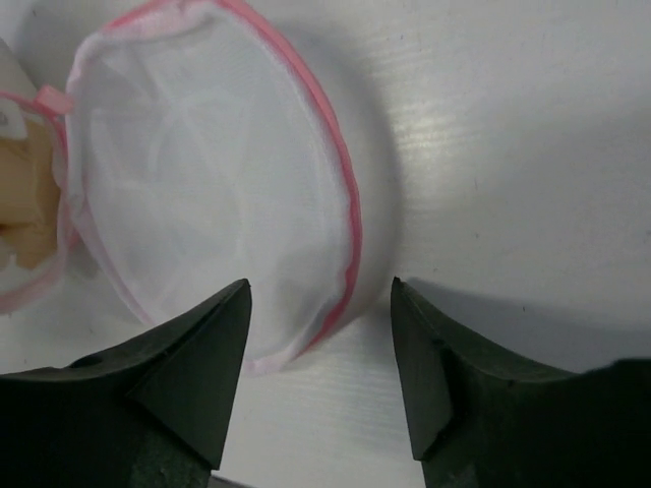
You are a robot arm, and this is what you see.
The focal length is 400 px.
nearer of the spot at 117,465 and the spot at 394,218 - The spot at 117,465
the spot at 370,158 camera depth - 14.9 cm
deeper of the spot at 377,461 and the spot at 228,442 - The spot at 228,442
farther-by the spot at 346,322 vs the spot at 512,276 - 3.3 cm
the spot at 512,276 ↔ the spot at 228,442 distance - 16.5 cm
